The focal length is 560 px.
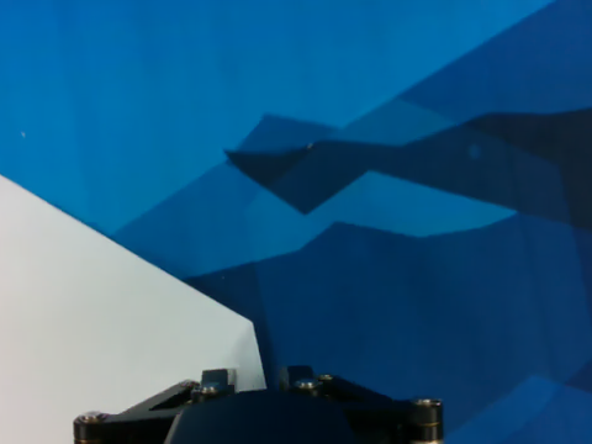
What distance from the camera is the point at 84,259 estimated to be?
28.5cm

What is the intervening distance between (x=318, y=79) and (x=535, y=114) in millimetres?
117

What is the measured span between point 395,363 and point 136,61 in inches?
8.25

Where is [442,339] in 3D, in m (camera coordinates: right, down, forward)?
(0.076, 0.062, 0.297)

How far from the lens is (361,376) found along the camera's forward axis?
0.293m

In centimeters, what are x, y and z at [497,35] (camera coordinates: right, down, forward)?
(10.8, -10.0, 30.8)

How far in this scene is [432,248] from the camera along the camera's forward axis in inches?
11.78

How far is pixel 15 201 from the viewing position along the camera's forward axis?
28.4 cm

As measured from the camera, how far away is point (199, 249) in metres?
0.290

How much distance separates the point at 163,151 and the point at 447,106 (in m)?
0.153

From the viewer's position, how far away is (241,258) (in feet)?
0.956

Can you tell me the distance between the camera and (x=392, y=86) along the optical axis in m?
0.302

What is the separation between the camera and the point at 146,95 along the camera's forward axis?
29.2 centimetres

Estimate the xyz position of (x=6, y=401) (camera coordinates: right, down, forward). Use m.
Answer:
(-0.148, 0.092, 0.278)

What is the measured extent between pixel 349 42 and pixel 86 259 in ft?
0.591

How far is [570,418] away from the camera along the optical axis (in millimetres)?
300

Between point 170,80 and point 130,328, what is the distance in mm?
132

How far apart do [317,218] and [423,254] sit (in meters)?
0.059
